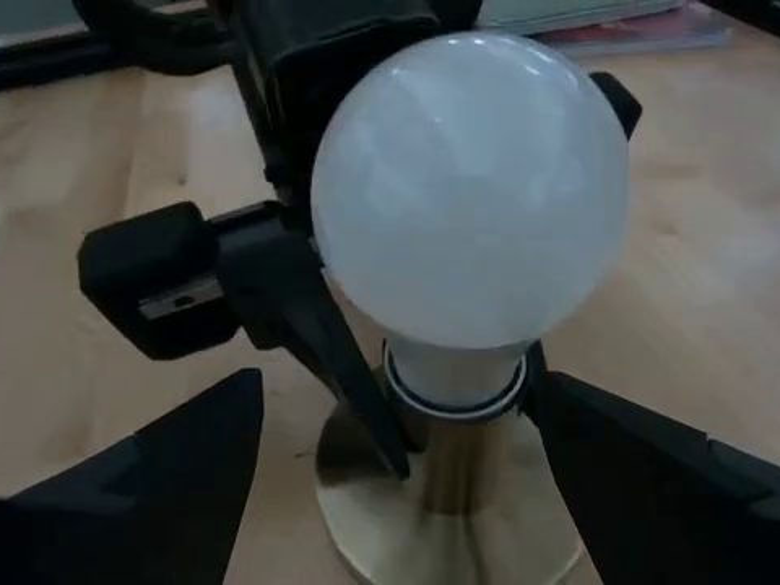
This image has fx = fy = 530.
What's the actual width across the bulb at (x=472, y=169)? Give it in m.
0.057 meters
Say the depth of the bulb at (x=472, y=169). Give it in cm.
8.8 centimeters
